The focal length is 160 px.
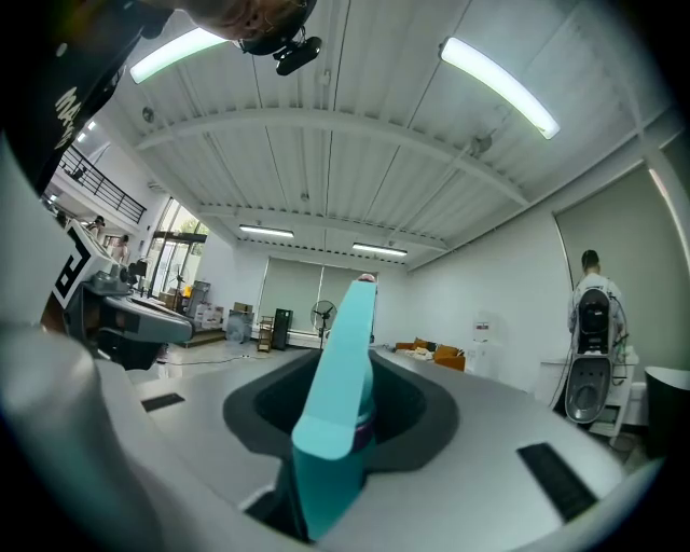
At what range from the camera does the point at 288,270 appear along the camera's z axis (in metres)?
4.686

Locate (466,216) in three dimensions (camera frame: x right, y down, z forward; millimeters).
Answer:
(2007, -947, 2283)

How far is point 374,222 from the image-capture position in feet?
9.817

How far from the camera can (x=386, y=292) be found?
4.807 meters

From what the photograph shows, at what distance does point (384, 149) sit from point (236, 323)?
4633 mm

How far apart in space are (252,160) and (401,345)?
4720 mm

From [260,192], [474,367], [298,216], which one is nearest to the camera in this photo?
[474,367]

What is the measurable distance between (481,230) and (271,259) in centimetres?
522.3

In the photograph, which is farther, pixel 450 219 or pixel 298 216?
pixel 298 216

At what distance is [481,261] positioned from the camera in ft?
7.918

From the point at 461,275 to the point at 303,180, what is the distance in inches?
130.32

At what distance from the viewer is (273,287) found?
4.490m

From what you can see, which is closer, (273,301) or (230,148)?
(230,148)

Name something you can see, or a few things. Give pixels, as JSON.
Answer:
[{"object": "teal trigger", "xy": [340, 401]}]

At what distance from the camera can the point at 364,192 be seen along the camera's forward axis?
87.84 inches

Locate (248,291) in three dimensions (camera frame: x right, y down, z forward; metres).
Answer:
(-2.851, 0.556, 4.279)

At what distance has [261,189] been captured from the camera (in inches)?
89.74

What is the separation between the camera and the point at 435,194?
78.91 inches
